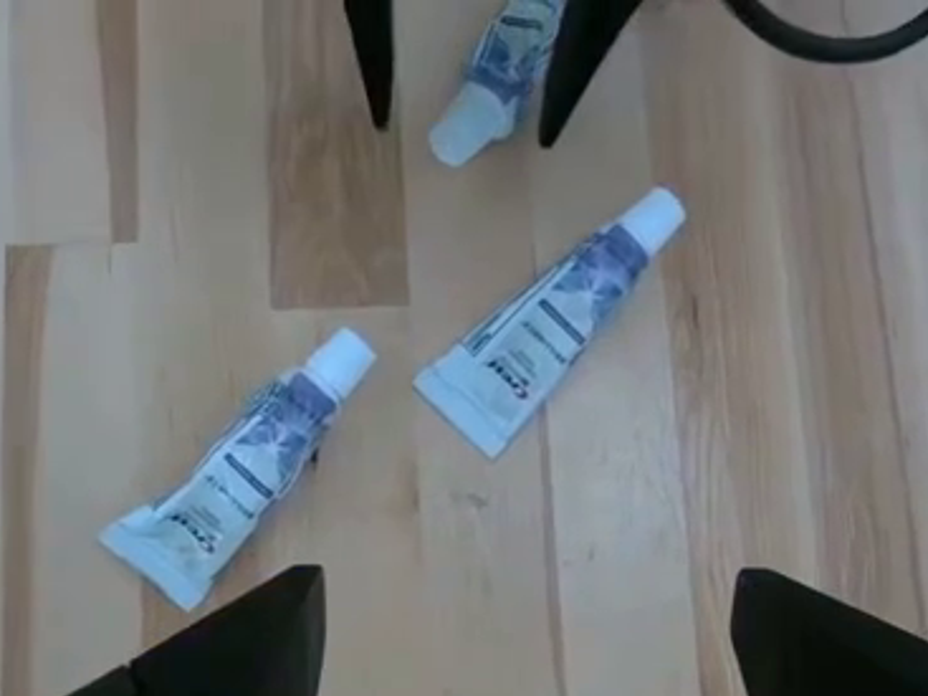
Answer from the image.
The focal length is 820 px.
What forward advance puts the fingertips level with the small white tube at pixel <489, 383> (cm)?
16.5 centimetres forward.

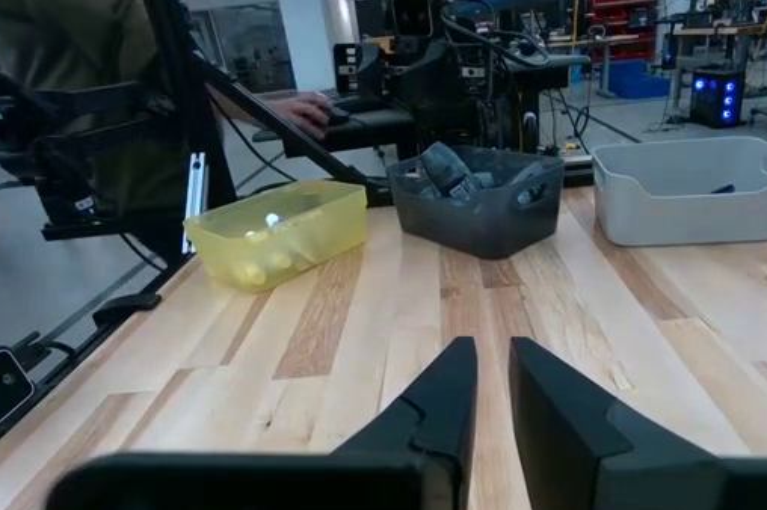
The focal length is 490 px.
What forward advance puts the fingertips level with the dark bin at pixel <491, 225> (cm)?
40.3 centimetres forward.

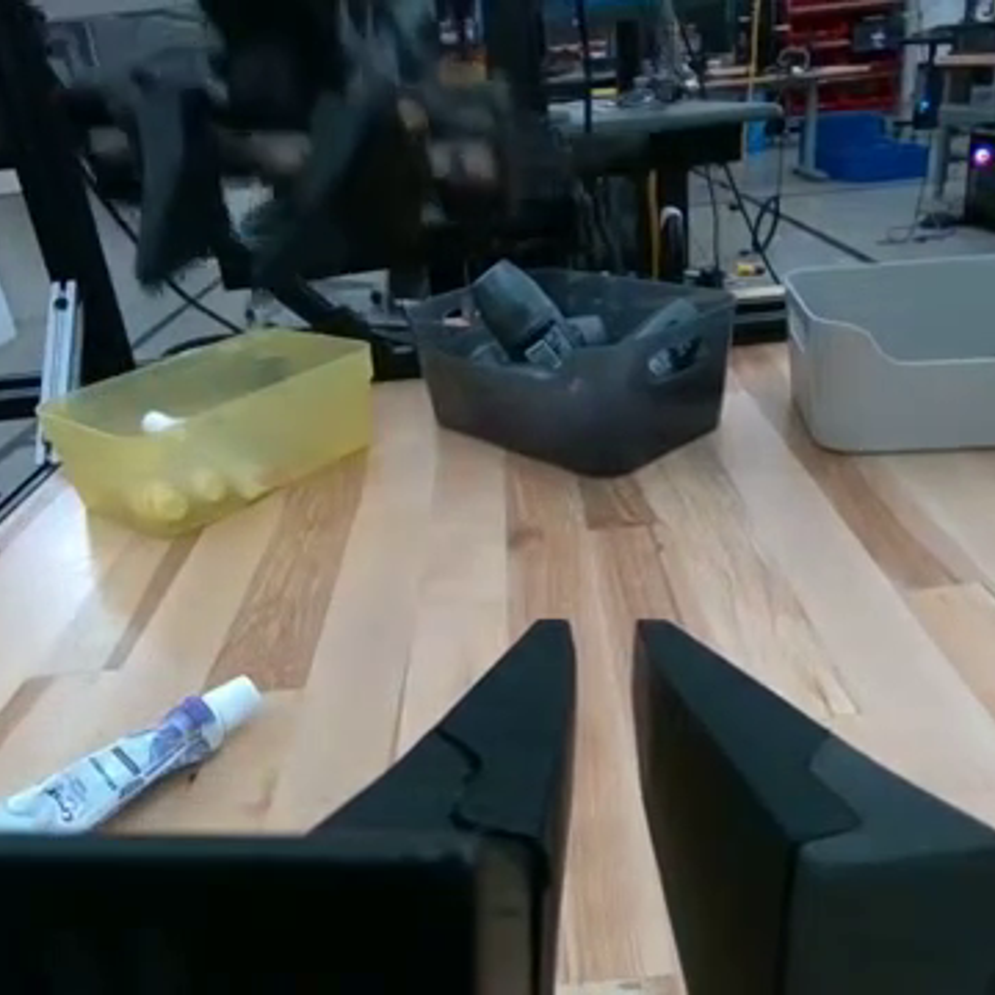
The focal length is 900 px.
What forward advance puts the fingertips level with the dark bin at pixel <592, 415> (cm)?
40.3 centimetres forward.

